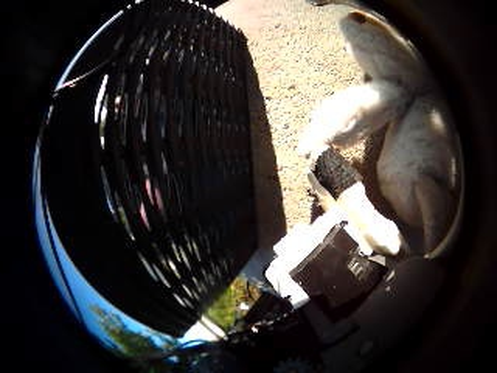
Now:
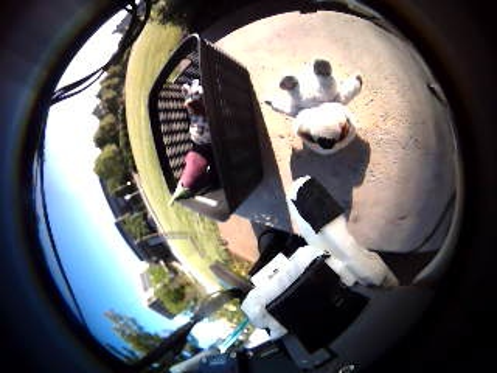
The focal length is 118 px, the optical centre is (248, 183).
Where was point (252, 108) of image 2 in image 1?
[245, 109]
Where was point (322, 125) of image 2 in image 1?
moved
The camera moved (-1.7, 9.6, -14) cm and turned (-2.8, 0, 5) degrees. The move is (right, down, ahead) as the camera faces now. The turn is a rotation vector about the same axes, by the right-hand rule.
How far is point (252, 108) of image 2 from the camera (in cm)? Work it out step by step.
In image 1: (245, 109)
Lens distortion: too large to triangulate
Estimated depth: about 23.2 cm
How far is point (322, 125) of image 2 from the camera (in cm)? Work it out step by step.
In image 1: it moved, so can't triangulate
Estimated depth: about 12.3 cm
